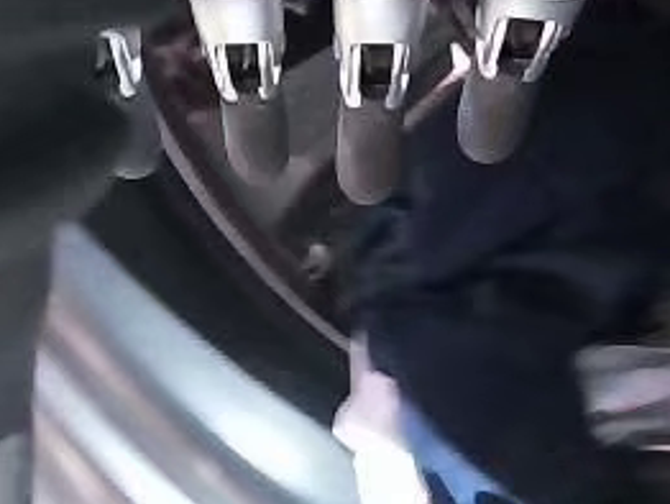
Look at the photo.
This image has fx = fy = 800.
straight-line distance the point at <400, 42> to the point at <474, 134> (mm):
30
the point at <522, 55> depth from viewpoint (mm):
163
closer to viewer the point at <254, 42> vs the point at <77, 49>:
point at <77, 49>
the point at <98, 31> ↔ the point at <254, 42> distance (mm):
103
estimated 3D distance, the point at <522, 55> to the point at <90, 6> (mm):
117
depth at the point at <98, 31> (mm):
63
